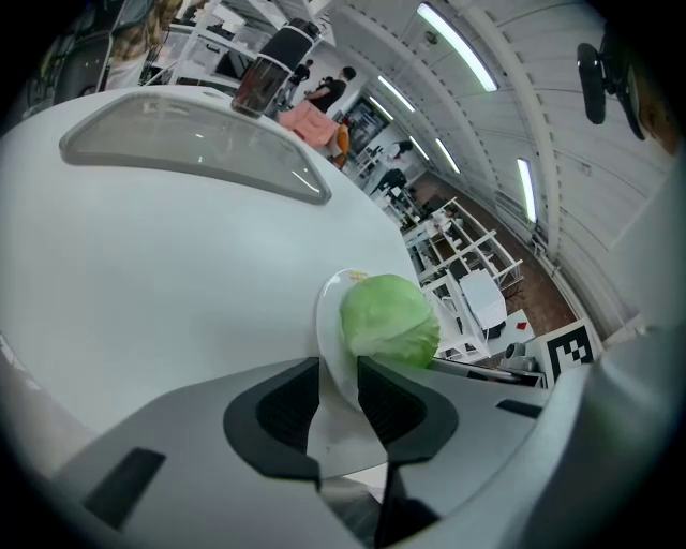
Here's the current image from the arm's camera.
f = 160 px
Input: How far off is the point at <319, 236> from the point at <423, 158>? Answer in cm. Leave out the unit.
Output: 693.0
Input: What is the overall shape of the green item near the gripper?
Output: Roughly round
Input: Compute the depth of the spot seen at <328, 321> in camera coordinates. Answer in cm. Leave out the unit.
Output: 13.0
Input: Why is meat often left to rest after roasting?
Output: Resting lets the juices settle back through the meat so that fewer run out when it is cut.
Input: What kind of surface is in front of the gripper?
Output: It is a smooth white tabletop in a large indoor workspace.
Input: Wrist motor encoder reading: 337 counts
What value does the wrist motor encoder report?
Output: The wrist motor encoder reports 337 counts.
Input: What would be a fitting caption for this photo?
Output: Gripper reaching toward a cabbage on a plate
